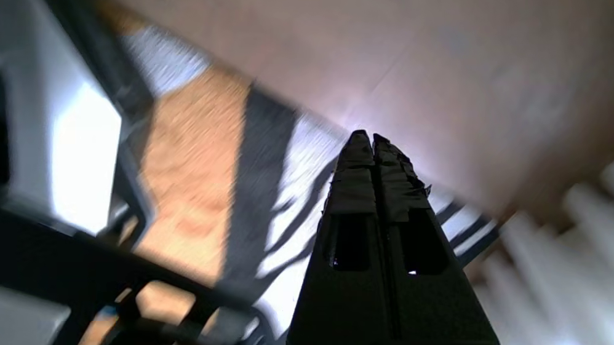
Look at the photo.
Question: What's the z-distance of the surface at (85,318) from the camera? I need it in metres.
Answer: 0.252 m.

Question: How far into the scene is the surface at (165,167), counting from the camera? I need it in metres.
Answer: Approximately 0.684 m.

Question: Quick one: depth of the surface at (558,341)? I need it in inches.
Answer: Approximately 26.4 in.

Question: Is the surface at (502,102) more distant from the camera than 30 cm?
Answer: Yes

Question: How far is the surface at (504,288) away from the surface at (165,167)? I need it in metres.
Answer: Approximately 0.681 m.

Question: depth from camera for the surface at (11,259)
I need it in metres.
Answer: 0.240 m or so.

